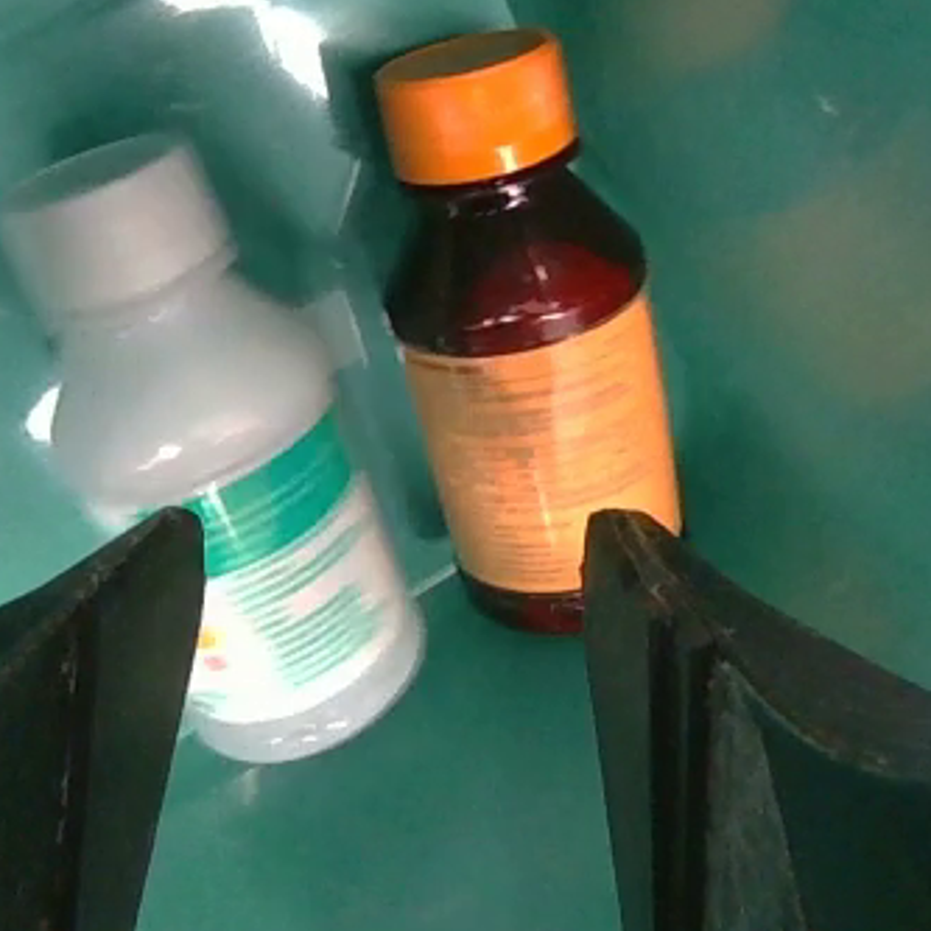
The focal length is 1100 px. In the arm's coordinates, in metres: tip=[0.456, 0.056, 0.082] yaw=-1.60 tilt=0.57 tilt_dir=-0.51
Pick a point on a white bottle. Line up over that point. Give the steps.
White bottle: at (199, 384)
Going straight down, the gripper lands at: (345, 445)
Error right in the picture ≈ -0.021 m
Error up in the picture ≈ 0.012 m
Picture right, in the arm's axes = (cos(yaw), sin(yaw)) = (cos(-1.60), sin(-1.60)) = (-0.029, -1.000)
Picture up, in the arm's axes = (-sin(yaw), cos(yaw)) = (1.000, -0.029)
Move = error right × picture right + error up × picture up = -0.021 × (-0.029, -1.000) + 0.012 × (1.000, -0.029) = (0.013, 0.021) m
New position = tip + move = (0.456, 0.056) + (0.013, 0.021) = (0.469, 0.077) m
Distance to move = √(0.013² + 0.021²) = 0.025 m
Lined up before the move (within 0.02 m)? 0.025 ≥ 0.02, so no
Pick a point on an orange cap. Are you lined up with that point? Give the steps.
Orange cap: at (479, 110)
Going straight down, the gripper lands at: (345, 445)
Error right in the picture ≈ 0.022 m
Error up in the picture ≈ 0.051 m
Picture right, in the arm's axes = (cos(yaw), sin(yaw)) = (cos(-1.60), sin(-1.60)) = (-0.029, -1.000)
Picture up, in the arm's axes = (-sin(yaw), cos(yaw)) = (1.000, -0.029)
Move = error right × picture right + error up × picture up = 0.022 × (-0.029, -1.000) + 0.051 × (1.000, -0.029) = (0.050, -0.023) m
New position = tip + move = (0.456, 0.056) + (0.050, -0.023) = (0.506, 0.033) m
Distance to move = √(0.050² + (-0.023)²) = 0.055 m
Lined up (within 0.02 m)? 0.055 ≥ 0.02, so no
